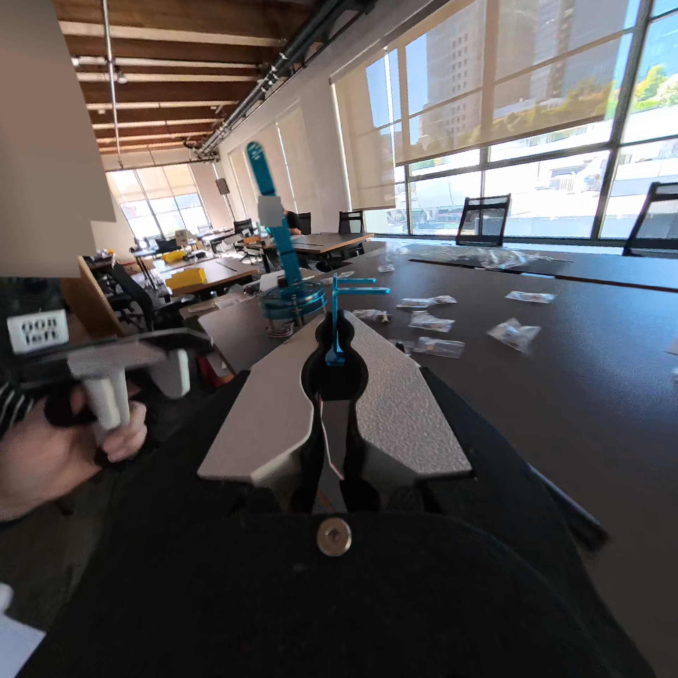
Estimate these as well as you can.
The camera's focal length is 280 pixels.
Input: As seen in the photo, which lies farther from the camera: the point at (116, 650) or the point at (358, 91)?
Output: the point at (358, 91)
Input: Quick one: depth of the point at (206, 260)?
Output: 3.52 metres
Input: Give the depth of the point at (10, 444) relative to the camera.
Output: 0.20 metres
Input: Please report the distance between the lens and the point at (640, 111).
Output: 2.36 metres
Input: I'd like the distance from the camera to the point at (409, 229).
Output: 4.74 metres
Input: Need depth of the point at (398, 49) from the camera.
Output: 3.61 metres
